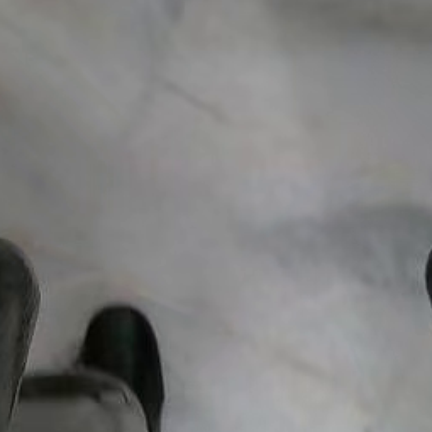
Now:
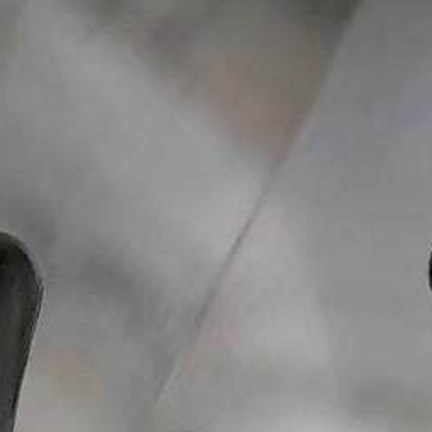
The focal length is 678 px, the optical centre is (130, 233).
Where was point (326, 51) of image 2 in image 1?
out of view
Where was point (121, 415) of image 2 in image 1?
[136, 51]
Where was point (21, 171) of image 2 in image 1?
out of view
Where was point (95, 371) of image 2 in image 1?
[110, 11]
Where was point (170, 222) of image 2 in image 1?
out of view
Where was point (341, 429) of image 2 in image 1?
[352, 49]
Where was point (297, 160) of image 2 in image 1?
out of view
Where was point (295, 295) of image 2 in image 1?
out of view
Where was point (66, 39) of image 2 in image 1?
out of view
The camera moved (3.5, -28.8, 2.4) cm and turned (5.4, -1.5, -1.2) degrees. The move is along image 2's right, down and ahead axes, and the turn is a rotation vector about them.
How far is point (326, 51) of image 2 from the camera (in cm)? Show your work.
In image 1: out of view, so can't triangulate
Depth by eye ~ 66.5 cm
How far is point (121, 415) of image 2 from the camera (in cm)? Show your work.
In image 1: (136, 51)
Lens distortion: small
Corrected for the turn = (136, 51) rotated by (-5.4, 1.5, 1.2) degrees = (157, 118)
Shift in y = 118 - 415 = -297 px
Pixels from centre = 118 - 233 = -115 px
Depth = (focal length * move down - pixels from centre * move ahead) / shift = (678 * (-28.8) - (-115) * 2.4) / (-297) = (-19526.4 - (-276)) / (-297) = -19250.4 / (-297) = 64.8 cm
